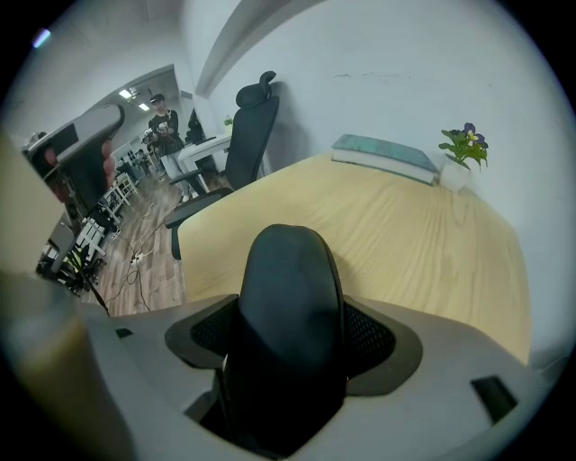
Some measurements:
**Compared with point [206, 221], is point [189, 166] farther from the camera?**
Yes.

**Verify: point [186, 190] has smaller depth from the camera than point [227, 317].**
No.

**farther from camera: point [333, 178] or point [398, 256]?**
Point [333, 178].

